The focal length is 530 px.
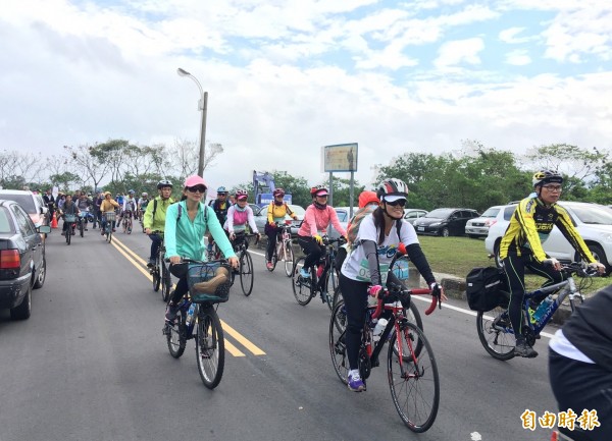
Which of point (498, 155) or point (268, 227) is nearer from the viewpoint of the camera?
point (268, 227)

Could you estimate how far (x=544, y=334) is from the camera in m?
6.81

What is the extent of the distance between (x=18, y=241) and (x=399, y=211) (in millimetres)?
5173

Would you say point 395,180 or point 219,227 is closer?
point 395,180

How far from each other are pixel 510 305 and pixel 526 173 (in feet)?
120

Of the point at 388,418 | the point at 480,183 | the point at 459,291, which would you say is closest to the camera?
the point at 388,418

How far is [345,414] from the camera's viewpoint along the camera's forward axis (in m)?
4.21

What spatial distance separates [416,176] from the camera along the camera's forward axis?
2304 inches

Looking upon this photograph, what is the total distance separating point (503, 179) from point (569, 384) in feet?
126

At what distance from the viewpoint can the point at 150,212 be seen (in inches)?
355

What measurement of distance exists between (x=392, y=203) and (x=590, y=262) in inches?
83.9

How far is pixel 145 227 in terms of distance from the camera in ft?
28.7

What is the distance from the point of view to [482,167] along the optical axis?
38875 millimetres

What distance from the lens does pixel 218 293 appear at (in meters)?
4.66

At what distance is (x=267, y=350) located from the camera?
5949 mm

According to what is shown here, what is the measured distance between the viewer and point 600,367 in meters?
1.80

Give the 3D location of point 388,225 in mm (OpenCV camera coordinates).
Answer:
(669, 42, 4344)

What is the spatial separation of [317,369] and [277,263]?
898 cm

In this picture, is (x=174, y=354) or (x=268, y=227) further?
(x=268, y=227)

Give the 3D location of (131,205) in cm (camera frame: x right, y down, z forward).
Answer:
(-796, -70, 2425)

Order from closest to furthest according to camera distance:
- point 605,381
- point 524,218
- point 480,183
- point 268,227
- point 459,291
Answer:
point 605,381 < point 524,218 < point 459,291 < point 268,227 < point 480,183

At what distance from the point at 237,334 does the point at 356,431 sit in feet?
9.94

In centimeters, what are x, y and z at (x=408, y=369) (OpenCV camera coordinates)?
(75, 109, 390)
